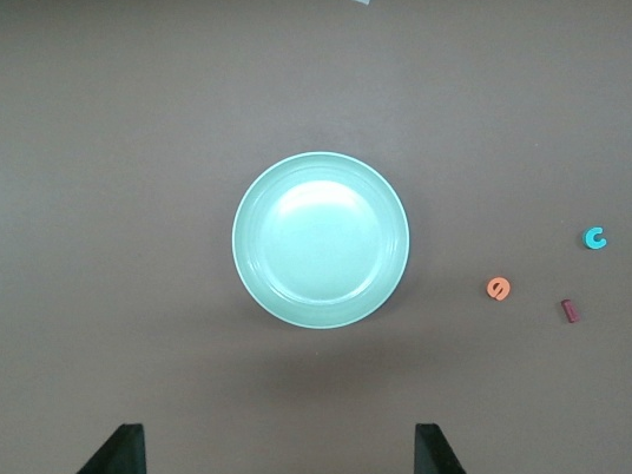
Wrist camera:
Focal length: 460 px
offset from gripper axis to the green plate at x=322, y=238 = 0.02 m to the right and 0.06 m up.
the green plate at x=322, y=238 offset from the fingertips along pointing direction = 0.37 m.
